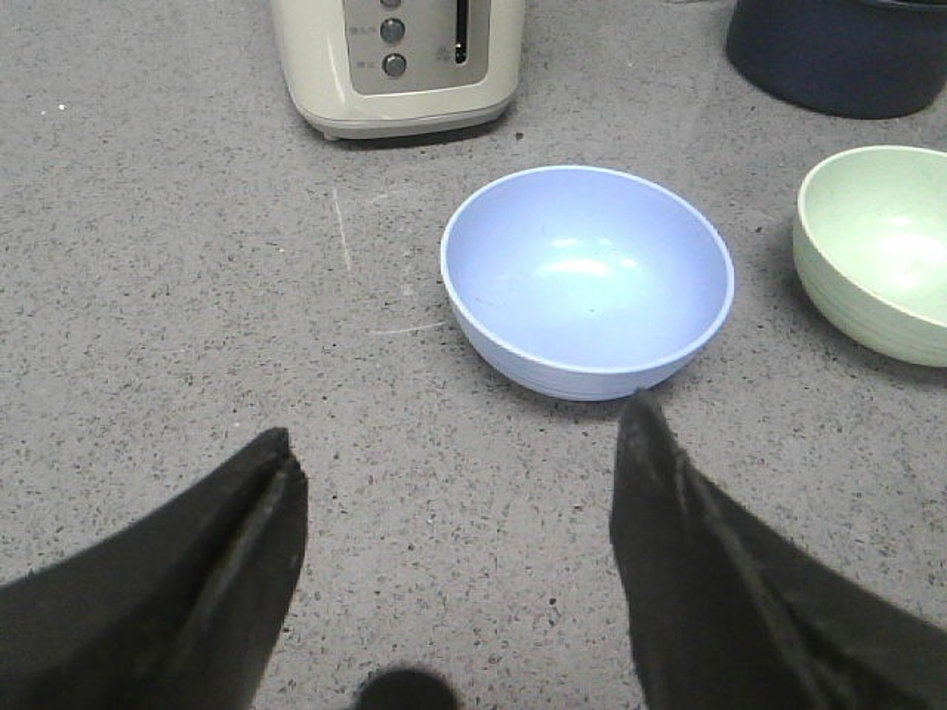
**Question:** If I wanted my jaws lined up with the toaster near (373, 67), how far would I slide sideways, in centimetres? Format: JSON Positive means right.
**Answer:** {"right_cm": -5.3}

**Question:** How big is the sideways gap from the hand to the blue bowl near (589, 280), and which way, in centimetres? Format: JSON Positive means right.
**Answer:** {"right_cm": 6.5}

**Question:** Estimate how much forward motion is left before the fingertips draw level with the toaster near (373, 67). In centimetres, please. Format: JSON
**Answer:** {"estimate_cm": 35.0}

